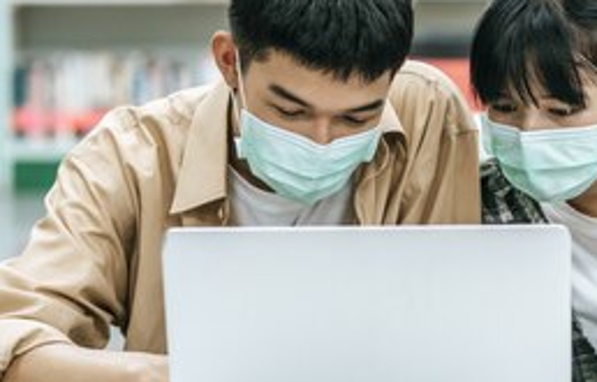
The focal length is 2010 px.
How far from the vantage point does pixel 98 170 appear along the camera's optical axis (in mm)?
1979

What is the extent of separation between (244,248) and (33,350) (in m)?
0.35

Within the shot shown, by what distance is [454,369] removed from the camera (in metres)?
1.53

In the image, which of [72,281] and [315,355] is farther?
[72,281]

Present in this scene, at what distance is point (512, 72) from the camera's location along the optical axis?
1899mm

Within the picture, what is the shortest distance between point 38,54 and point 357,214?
5.66 m

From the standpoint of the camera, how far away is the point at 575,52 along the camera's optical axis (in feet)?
6.27

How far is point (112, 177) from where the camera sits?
6.47 ft

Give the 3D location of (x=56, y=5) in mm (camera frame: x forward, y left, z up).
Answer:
(7625, 910, 698)

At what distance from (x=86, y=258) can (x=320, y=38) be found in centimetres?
31

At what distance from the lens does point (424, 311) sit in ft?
4.96

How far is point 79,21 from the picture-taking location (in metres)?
7.61

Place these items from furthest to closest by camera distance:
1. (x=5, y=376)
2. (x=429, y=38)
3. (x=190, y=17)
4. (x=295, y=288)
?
(x=190, y=17) → (x=429, y=38) → (x=5, y=376) → (x=295, y=288)

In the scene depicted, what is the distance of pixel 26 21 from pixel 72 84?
1.56ft

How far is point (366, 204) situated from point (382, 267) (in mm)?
515

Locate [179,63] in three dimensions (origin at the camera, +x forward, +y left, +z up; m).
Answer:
(7.36, 0.43, 0.46)

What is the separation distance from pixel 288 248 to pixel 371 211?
514 mm

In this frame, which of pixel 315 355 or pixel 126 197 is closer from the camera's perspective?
pixel 315 355

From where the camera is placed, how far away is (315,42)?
185 centimetres

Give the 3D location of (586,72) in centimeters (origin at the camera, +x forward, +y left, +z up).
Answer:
(193, -28, 11)

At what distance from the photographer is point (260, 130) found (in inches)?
75.3

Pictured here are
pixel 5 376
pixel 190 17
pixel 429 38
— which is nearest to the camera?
pixel 5 376

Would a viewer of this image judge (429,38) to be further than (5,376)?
Yes
